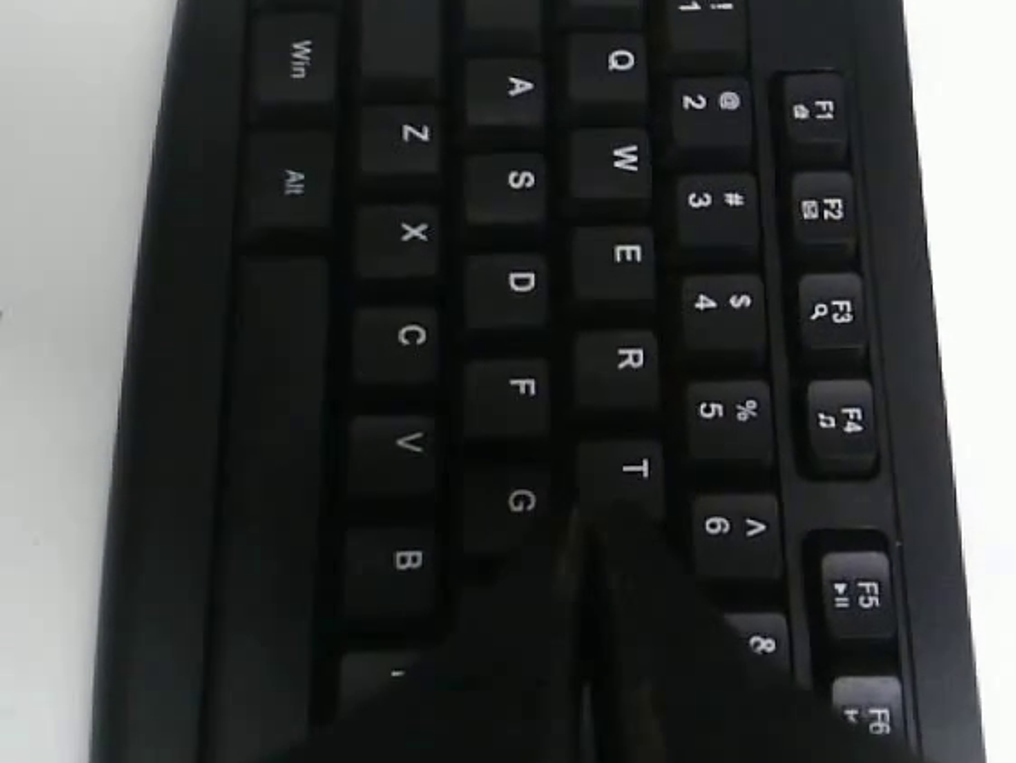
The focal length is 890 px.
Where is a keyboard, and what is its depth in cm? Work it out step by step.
Location: (513, 245)
Endpoints: (124, 402), (937, 354)
Size in pixels = √((937 − 124)² + (402 − 354)²) = 814 px
Physical size ≈ 14.4 cm
Depth = focal length × physical size ÷ size in pixels = 890 × 14.4 ÷ 814 = 15.7 cm
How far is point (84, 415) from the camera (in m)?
0.170
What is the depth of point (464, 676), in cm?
7.3
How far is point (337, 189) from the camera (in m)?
0.162
